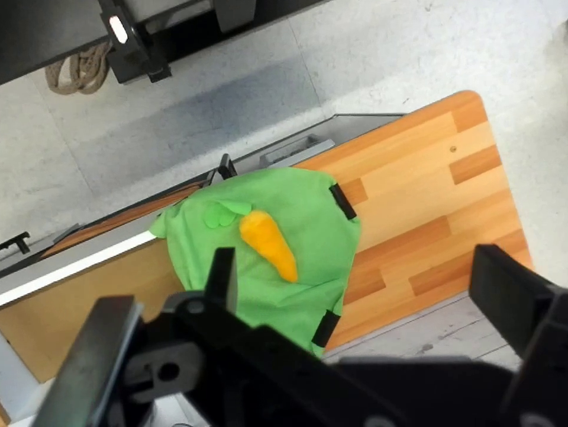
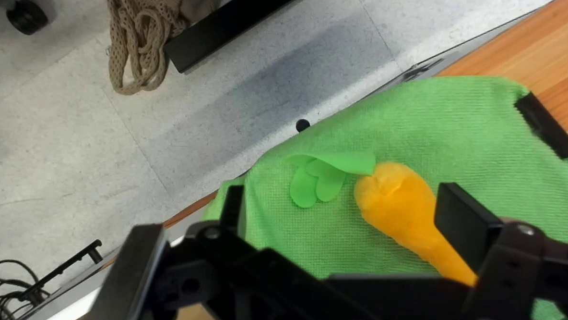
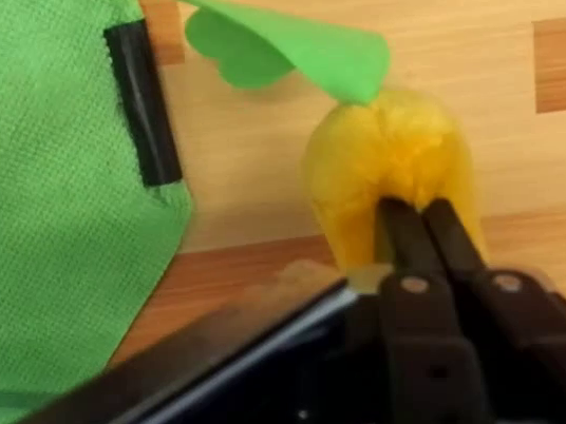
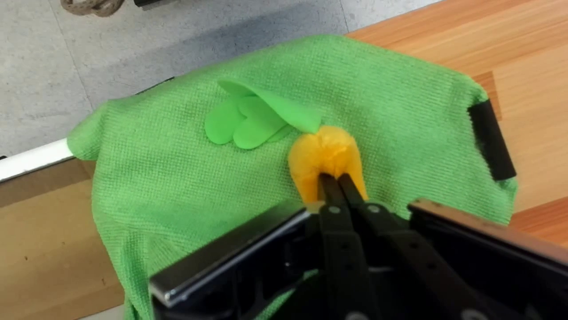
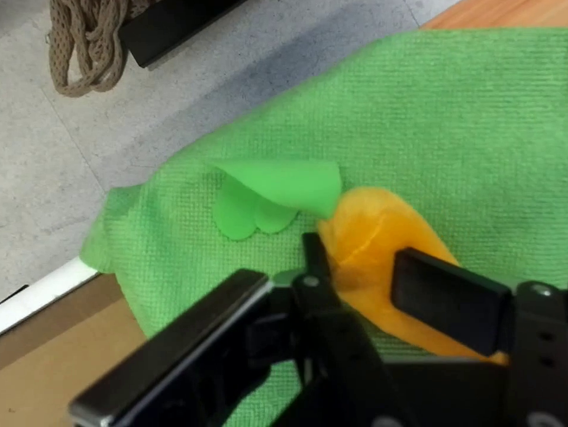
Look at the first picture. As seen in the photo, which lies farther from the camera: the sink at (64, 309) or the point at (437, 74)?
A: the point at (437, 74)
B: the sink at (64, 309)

A

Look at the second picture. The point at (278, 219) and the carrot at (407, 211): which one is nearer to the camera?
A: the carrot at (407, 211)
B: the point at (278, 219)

A

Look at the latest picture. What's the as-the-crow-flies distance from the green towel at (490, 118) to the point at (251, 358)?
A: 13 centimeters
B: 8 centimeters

A

